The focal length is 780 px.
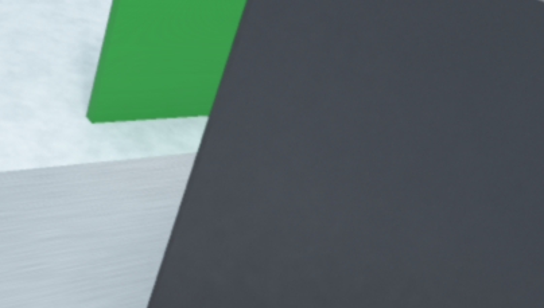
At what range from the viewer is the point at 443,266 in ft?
1.18

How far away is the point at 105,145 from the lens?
2.14 meters

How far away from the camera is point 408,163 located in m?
0.34

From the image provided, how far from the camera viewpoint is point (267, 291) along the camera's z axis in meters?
0.39

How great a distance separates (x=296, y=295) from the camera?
38.2 centimetres

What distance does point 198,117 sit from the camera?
2.46m

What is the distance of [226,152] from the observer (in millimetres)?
355
